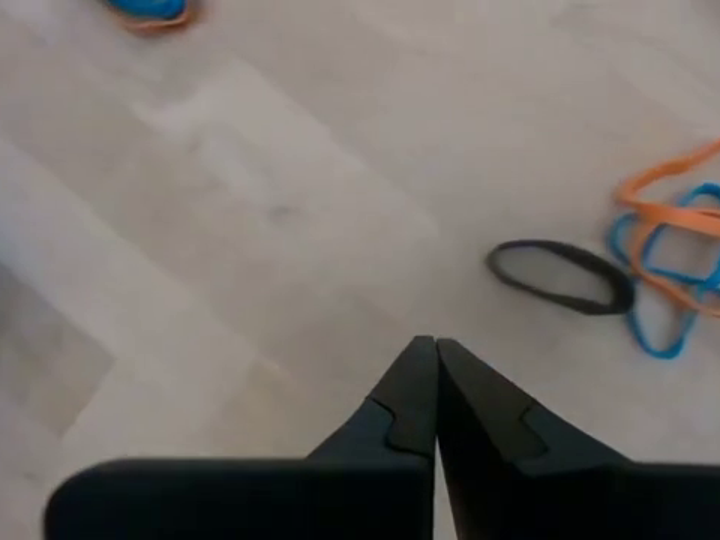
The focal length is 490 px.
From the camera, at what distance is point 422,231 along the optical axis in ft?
0.684

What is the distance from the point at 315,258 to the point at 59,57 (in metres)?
0.149

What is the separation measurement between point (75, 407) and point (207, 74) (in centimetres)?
16.3

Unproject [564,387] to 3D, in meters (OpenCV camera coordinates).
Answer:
(0.087, 0.050, 0.201)

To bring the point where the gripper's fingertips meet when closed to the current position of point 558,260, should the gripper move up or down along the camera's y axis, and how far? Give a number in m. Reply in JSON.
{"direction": "up", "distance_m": 0.024}

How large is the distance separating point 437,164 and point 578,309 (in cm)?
8.6

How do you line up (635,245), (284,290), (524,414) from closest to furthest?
(524,414) → (635,245) → (284,290)

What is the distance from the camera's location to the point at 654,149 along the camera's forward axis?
0.637 feet

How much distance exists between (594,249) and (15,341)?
0.264 metres

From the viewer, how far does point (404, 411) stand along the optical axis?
6.9 cm

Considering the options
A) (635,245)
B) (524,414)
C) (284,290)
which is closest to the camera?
(524,414)

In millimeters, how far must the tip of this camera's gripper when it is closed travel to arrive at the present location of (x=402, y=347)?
104

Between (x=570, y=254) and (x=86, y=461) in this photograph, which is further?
(x=86, y=461)

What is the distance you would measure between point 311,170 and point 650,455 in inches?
7.47

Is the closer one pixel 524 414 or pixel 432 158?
pixel 524 414

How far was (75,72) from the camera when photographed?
0.749 feet

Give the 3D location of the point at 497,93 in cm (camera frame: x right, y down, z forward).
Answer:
(5.8, -7.5, 20.3)

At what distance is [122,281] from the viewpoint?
0.227 metres

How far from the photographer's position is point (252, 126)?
21.8 centimetres

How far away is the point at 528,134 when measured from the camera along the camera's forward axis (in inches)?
7.92

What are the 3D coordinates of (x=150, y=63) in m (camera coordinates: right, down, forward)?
(-0.093, -0.092, 0.223)

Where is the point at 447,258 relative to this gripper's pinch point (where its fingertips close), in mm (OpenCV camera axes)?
(20, -24, 99)

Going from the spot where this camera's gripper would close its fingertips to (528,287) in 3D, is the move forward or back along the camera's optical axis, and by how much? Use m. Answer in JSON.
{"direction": "forward", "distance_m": 0.092}

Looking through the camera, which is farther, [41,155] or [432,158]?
[41,155]

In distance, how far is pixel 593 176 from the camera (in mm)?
198

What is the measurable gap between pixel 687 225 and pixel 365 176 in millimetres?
128

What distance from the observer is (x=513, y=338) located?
8.02 inches
